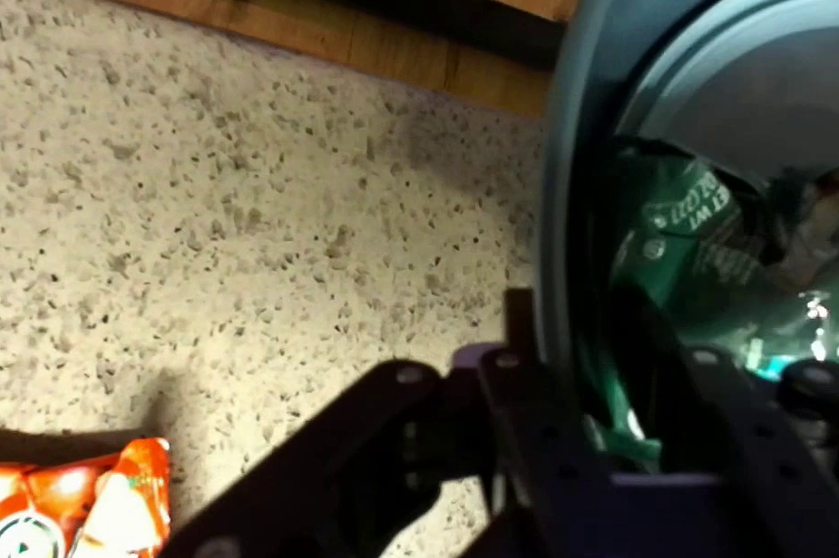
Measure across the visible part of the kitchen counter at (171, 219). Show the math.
Actual size ≈ 14.2 cm
Endpoints: (113, 427), (224, 35)
Size in pixels = √((224 − 113)² + (427 − 35)²) = 407 px
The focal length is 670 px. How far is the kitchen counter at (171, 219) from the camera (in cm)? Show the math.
Depth = focal length × actual size ÷ size in pixels = 670 × 14.2 ÷ 407 = 23.4 cm
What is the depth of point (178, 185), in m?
0.233
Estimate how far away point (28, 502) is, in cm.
20.5
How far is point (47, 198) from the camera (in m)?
0.225
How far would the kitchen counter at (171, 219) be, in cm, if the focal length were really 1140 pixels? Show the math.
Depth = focal length × actual size ÷ size in pixels = 1140 × 14.2 ÷ 407 = 39.8 cm
